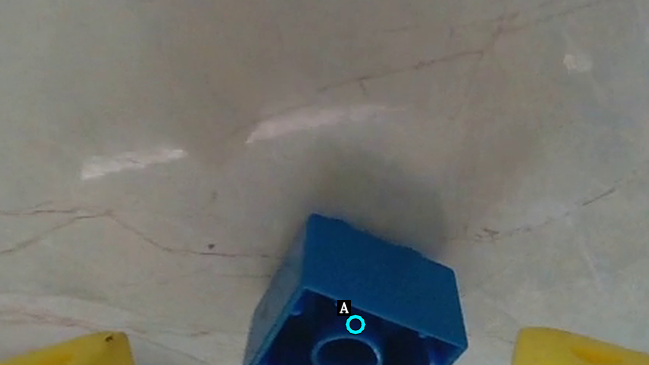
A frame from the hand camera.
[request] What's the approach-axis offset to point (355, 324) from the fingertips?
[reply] 0.010 m.
